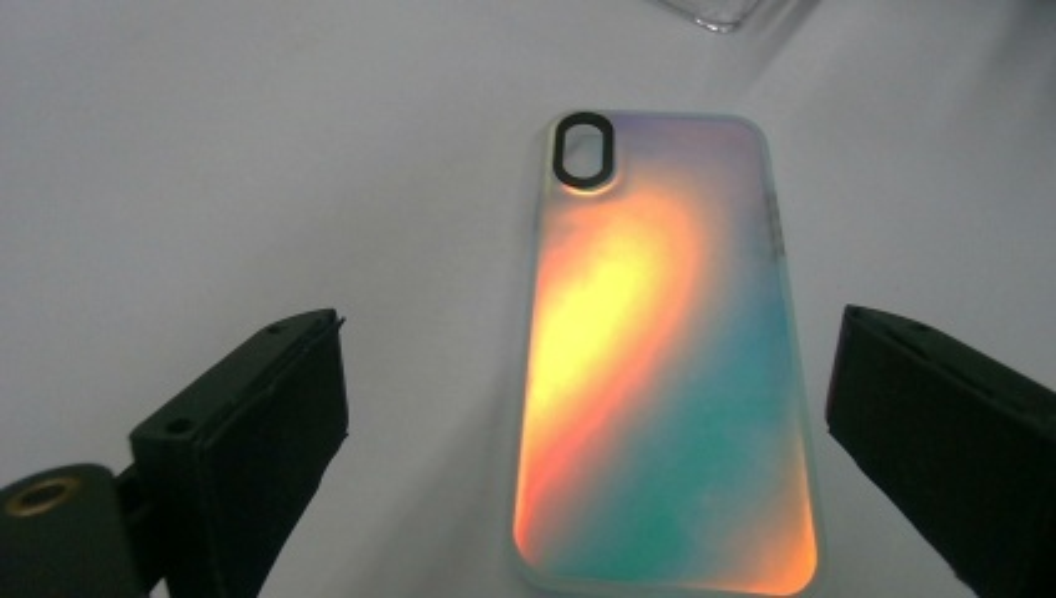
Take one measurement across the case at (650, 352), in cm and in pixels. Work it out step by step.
True size ≈ 7.7 cm
Edge pixels: (529, 351), (798, 355)
Size in the image = √((798 − 529)² + (355 − 351)²) = 269 px
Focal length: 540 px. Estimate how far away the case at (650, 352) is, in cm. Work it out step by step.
Depth = focal length × true size ÷ size in the image = 540 × 7.7 ÷ 269 = 15.5 cm
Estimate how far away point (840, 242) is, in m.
0.17
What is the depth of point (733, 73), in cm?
20.6
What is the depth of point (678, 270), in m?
0.17
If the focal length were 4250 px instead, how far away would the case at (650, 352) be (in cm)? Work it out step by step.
Depth = focal length × true size ÷ size in the image = 4250 × 7.7 ÷ 269 = 121.7 cm
